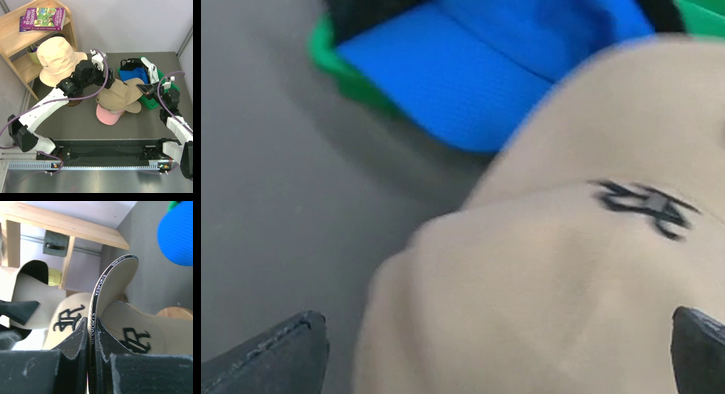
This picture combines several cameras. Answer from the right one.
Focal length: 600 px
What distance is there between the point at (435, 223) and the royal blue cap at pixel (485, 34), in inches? roughly 8.9 inches
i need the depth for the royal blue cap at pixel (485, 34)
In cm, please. It's roughly 42.0 centimetres from the lens.
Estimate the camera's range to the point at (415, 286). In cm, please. That's 21.3 centimetres.
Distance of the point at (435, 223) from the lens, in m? Around 0.232 metres.
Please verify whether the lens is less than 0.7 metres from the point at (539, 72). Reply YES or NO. YES
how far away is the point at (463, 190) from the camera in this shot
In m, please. 0.471 metres, roughly.
